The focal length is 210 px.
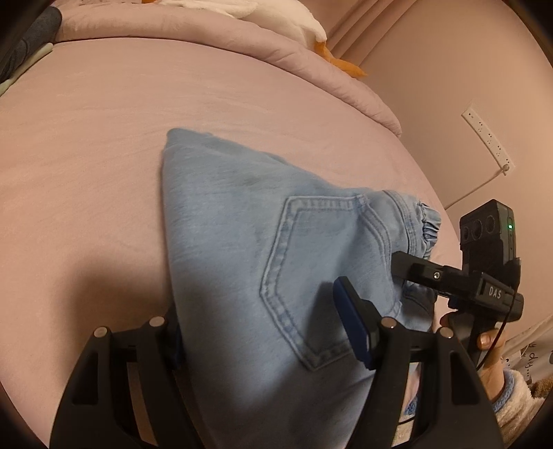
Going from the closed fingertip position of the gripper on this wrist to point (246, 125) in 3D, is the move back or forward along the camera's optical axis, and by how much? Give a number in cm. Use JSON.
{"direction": "forward", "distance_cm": 7.3}

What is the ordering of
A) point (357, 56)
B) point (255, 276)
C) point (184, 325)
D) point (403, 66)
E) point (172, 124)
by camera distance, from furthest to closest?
1. point (357, 56)
2. point (403, 66)
3. point (172, 124)
4. point (255, 276)
5. point (184, 325)

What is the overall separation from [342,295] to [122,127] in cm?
19.4

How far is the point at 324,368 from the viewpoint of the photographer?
93 mm

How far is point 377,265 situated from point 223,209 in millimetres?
104

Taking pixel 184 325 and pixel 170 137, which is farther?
pixel 170 137

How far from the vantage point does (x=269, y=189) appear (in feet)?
0.403

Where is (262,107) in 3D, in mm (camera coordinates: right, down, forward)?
(-21, -151, 242)

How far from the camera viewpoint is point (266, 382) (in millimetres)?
77

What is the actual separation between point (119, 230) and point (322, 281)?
0.387ft

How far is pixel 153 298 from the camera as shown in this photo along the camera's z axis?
8.7cm

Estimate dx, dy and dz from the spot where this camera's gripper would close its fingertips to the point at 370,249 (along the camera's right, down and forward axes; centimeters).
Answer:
(6.2, -1.9, 0.2)

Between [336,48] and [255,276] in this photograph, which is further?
[336,48]

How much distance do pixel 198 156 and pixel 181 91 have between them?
5.47 inches

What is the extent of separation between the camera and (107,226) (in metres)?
0.088

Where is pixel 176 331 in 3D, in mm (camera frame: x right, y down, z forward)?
(-42, 43, 71)

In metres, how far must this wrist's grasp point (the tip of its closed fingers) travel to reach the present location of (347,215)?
0.064

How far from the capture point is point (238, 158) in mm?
126

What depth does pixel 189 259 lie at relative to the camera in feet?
0.294

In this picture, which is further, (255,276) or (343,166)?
(343,166)

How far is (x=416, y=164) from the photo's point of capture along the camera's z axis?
0.637 meters

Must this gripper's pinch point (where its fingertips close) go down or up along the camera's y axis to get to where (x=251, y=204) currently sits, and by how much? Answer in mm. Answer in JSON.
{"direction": "up", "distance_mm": 46}

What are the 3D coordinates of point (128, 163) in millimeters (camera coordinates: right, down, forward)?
(-101, -42, 112)

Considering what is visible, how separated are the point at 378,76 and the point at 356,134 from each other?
45.41 inches

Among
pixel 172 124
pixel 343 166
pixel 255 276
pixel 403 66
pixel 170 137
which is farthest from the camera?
pixel 403 66

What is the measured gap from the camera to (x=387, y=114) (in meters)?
0.647
